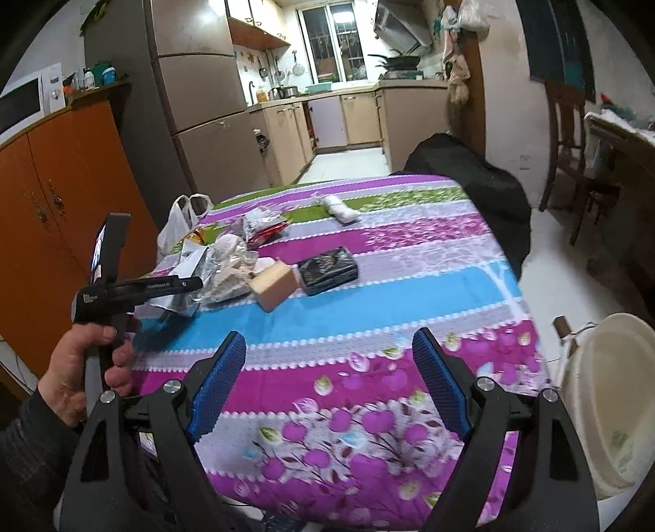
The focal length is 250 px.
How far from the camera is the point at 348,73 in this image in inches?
105.48

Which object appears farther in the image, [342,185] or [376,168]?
[376,168]

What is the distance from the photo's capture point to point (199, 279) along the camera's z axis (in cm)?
28.9

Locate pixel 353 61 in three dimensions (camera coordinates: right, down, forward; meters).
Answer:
(0.323, -2.847, 2.550)

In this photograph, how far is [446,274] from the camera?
0.263 meters

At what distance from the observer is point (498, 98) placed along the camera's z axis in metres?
0.904

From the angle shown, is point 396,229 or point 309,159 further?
point 309,159

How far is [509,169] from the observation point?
116.6cm

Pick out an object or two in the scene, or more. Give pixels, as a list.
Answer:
- pale basin [606,401]

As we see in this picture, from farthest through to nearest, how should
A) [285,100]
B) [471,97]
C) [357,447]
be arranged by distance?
[285,100] > [471,97] > [357,447]

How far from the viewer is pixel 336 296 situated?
27.0cm

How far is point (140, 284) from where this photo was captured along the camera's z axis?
0.641 feet

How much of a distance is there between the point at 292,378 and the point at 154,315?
0.247 metres

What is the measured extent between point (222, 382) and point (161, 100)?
103.8cm

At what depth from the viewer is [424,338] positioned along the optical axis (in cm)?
10.6

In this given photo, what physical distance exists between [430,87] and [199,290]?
167.9 cm

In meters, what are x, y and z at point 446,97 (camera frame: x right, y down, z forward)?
(0.737, -1.101, 1.191)

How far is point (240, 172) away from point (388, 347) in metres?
1.186
